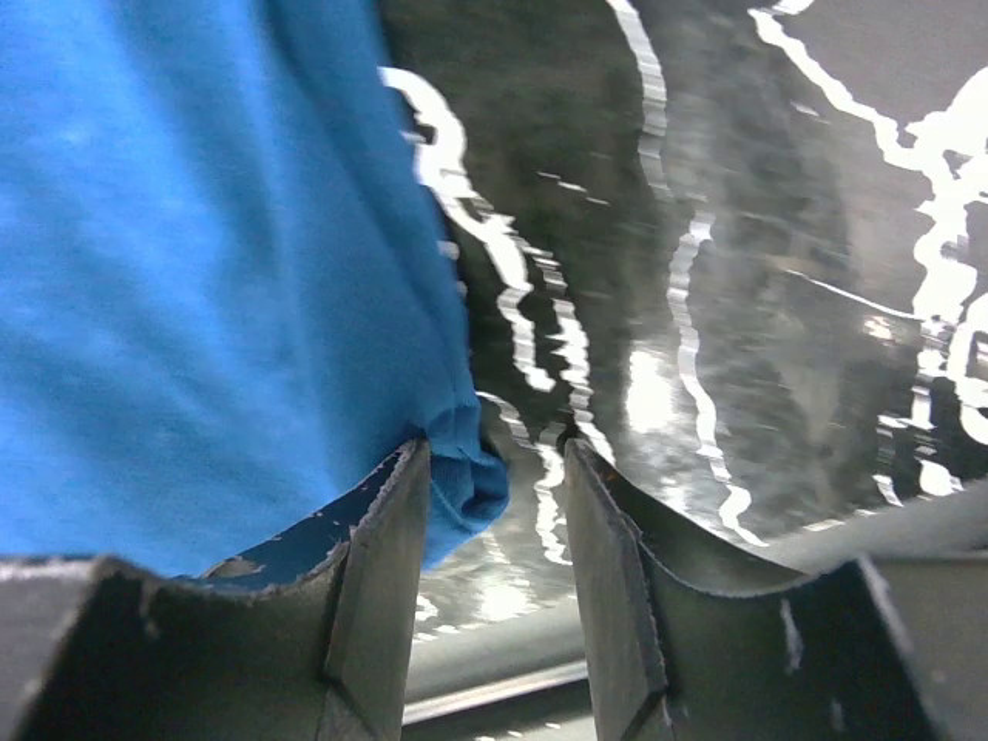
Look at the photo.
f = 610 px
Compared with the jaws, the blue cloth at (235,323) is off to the left.
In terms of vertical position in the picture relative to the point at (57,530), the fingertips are further up.
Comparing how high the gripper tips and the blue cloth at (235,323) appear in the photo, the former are lower.
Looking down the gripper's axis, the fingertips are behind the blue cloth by 0.010 metres.
